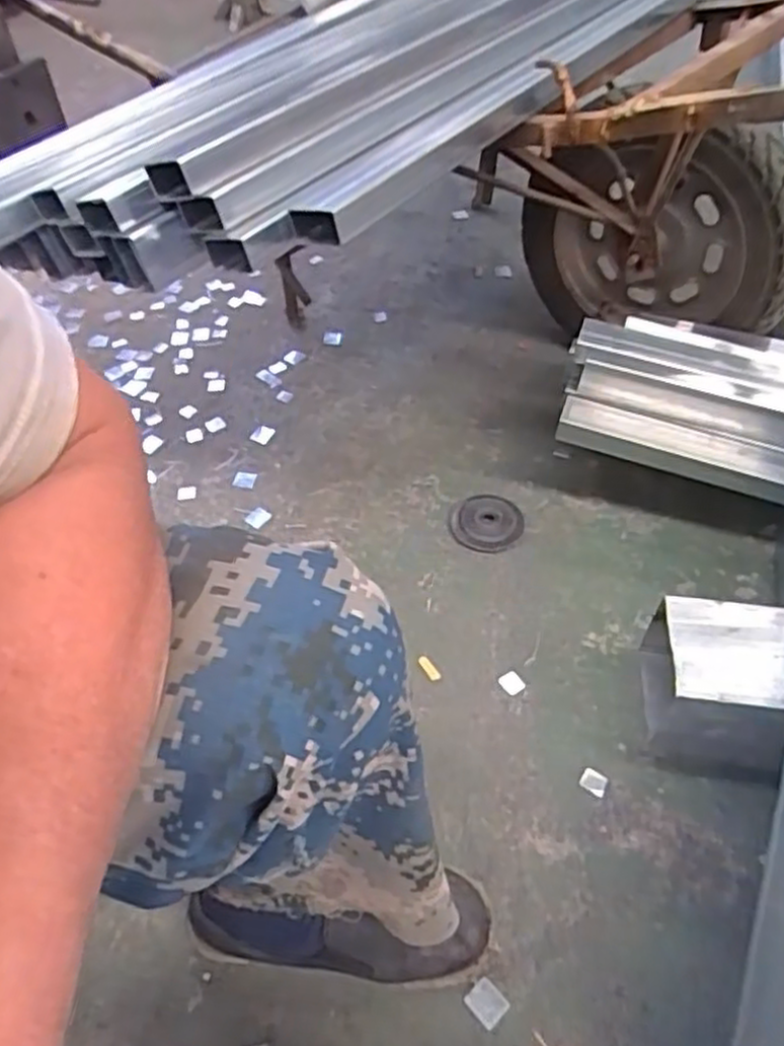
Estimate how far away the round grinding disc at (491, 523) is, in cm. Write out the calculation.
Endpoints: (447, 523), (524, 523)
Actual size ≈ 9.6 cm
Size in pixels = 524 - 447 = 77 px
Focal length ≈ 750 px
Depth = focal length * actual size / size in pixels = 750 * 9.6 / 77 = 93.5 cm
